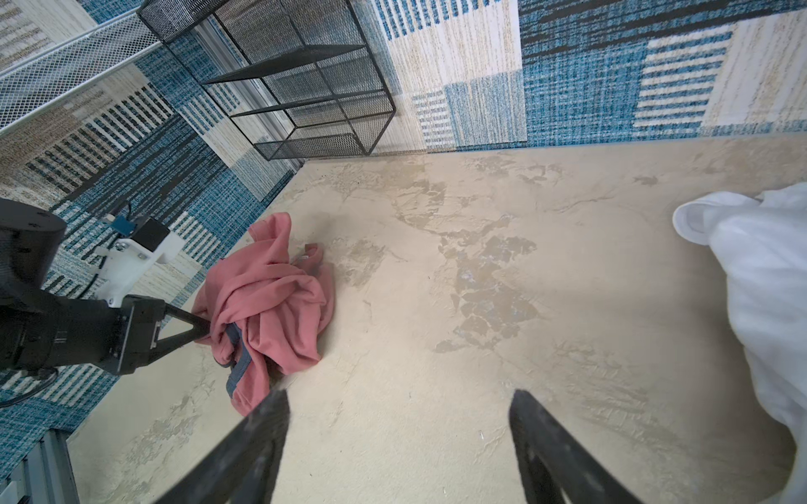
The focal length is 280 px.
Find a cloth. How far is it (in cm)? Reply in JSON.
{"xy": [259, 292], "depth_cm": 34.4}
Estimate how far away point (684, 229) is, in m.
0.28
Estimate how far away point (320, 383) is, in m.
0.35
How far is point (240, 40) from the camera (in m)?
0.60
